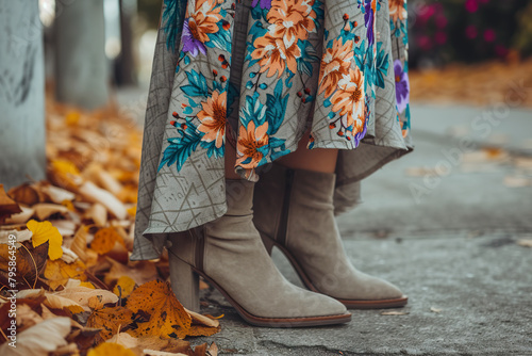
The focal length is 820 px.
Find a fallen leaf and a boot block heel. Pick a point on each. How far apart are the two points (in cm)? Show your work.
Fallen leaf: pixel (86, 294), depth ≈ 105.2 cm
Boot block heel: pixel (184, 282), depth ≈ 113.7 cm
Gap in the image plane ≈ 11.7 cm
Depth gap = 113.7 − 105.2 = 8.5 cm
Straight-line distance = √(gap in the image plane² + depth gap²) = √(11.7² + 8.5²) = 14.5 cm
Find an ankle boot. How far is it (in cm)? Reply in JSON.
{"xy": [245, 271], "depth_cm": 112.2}
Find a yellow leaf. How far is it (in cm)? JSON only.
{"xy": [160, 310], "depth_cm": 106.1}
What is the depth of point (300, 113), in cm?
108.5
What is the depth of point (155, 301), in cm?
107.1
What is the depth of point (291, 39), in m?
1.060
